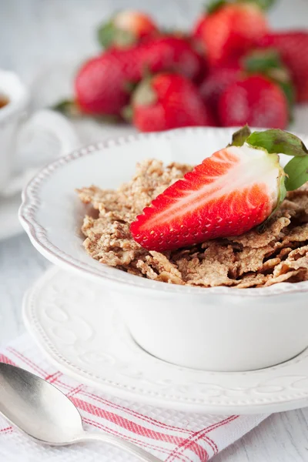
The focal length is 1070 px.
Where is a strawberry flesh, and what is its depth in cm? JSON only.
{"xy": [212, 201], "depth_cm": 31.9}
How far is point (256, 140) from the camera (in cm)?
32.4
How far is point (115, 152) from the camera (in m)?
0.38
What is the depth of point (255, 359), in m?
0.33
